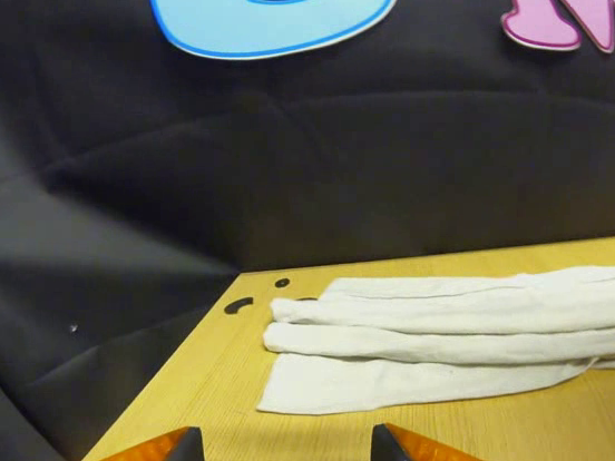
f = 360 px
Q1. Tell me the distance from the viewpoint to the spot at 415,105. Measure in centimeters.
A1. 36.8

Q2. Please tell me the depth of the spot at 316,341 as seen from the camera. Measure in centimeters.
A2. 33.3

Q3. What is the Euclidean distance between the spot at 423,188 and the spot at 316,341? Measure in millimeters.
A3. 255

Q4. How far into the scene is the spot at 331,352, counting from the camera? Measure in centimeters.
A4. 31.5

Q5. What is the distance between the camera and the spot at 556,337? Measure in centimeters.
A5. 24.7

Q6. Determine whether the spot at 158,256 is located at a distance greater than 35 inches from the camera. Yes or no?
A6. no

